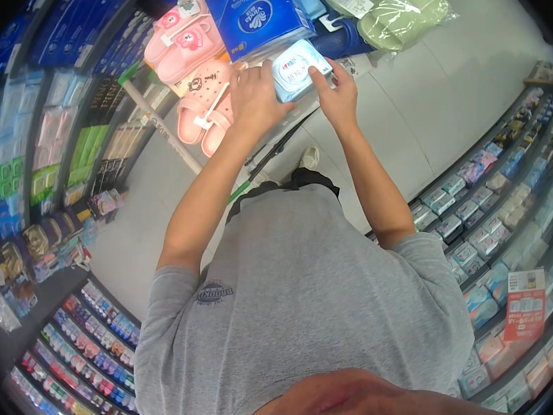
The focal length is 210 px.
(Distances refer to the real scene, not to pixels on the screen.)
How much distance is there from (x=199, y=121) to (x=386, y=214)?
1.289ft

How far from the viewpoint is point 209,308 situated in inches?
8.05

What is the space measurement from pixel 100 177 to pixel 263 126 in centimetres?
158.3

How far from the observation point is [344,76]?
301 mm

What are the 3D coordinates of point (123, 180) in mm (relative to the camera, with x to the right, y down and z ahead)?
(-1317, -249, 1493)

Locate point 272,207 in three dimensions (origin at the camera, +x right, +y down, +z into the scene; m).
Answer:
(-0.007, 0.000, 0.409)

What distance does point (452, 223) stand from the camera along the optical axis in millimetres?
898

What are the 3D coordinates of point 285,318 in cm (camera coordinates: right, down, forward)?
(0.9, 11.1, 19.4)

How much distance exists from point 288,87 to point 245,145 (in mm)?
147

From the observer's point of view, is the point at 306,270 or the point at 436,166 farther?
the point at 436,166

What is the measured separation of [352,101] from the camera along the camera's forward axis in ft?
1.01

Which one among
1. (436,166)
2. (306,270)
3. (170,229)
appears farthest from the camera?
(436,166)

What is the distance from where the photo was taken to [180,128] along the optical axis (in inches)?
17.08

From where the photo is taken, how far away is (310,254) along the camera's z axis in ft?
0.87

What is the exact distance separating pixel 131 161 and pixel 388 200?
1.79 meters

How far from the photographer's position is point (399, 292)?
19.0 centimetres

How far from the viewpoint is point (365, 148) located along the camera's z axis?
0.33m

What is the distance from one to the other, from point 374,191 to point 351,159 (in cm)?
6.8

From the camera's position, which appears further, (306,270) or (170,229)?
(170,229)

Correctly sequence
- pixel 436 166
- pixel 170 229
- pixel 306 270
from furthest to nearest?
pixel 436 166
pixel 170 229
pixel 306 270

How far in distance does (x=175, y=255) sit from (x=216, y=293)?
11.4 cm

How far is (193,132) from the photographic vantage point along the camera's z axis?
1.426ft
